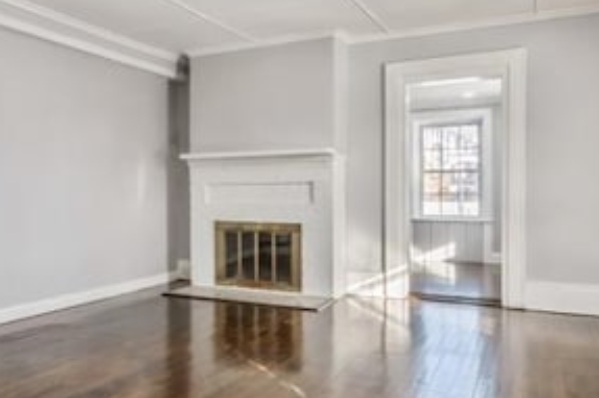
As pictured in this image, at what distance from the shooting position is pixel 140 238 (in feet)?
20.7

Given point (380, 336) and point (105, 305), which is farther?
point (105, 305)

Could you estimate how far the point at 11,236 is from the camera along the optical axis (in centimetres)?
467

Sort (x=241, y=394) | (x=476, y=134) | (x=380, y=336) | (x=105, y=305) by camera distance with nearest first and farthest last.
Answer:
1. (x=241, y=394)
2. (x=380, y=336)
3. (x=105, y=305)
4. (x=476, y=134)

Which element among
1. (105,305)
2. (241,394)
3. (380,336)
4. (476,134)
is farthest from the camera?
(476,134)

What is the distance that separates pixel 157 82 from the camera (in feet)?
21.7

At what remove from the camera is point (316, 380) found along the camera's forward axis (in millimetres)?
3474

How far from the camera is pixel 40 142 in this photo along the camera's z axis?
4981 millimetres

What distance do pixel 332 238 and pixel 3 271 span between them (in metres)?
3.01

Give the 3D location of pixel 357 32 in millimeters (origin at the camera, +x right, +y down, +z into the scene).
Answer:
(532, -1629, 5868)

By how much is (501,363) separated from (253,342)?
1.61 meters

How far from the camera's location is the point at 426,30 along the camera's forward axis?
19.2ft

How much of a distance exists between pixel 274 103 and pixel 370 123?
3.25ft

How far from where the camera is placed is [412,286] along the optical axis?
6.85m

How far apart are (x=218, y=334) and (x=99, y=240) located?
1929 millimetres

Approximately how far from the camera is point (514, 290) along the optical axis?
5628 millimetres

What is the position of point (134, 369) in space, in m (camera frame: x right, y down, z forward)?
(-1.02, 1.04, 3.53)

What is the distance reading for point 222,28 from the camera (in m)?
5.56

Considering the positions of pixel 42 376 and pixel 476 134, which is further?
pixel 476 134

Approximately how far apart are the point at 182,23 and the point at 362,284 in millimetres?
3096

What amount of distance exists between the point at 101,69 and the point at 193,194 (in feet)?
5.40

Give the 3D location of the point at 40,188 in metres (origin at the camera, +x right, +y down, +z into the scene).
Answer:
(-2.29, -0.09, 4.97)

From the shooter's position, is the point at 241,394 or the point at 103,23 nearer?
the point at 241,394
